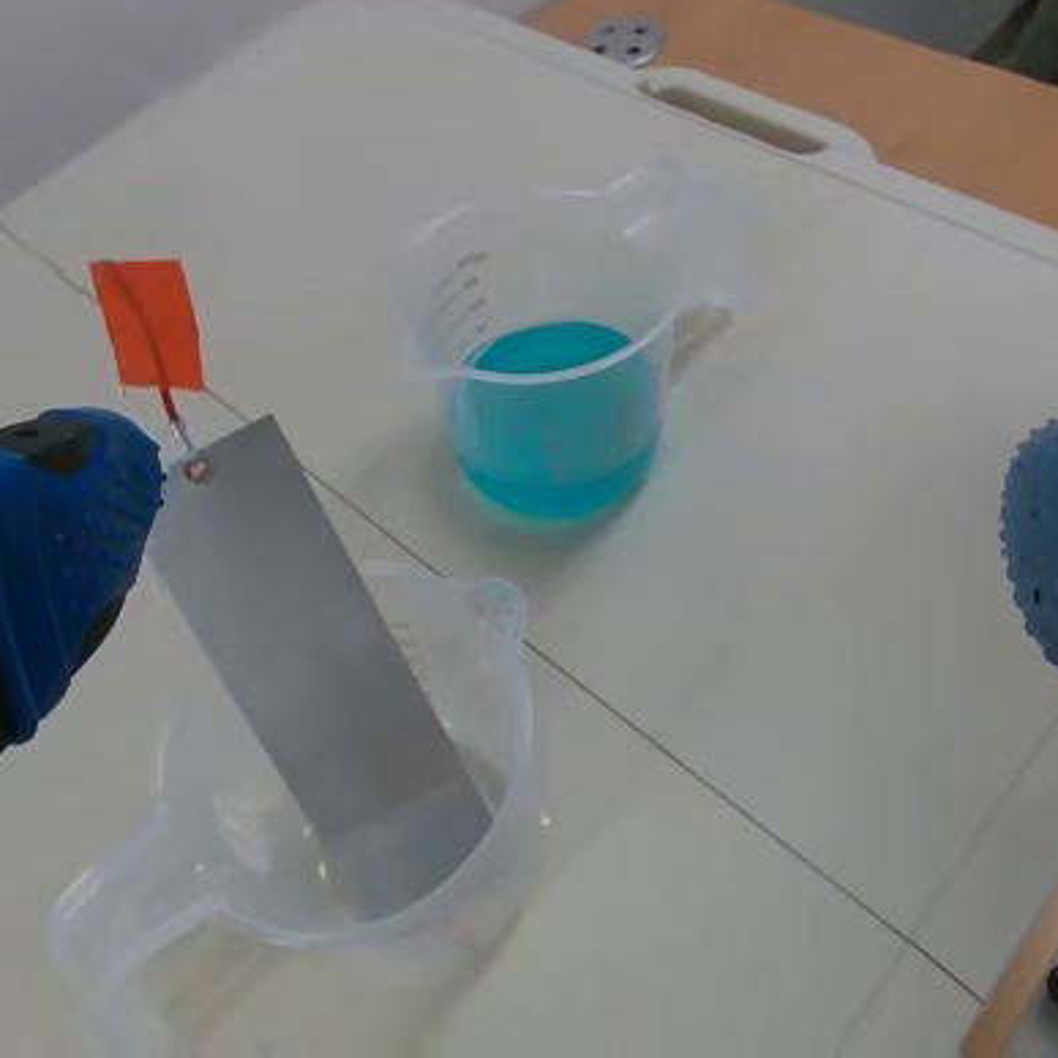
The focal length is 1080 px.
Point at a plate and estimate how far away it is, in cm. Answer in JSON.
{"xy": [314, 680], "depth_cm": 28.6}
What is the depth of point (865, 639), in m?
0.337
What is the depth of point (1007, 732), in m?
0.312
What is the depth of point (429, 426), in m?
0.426
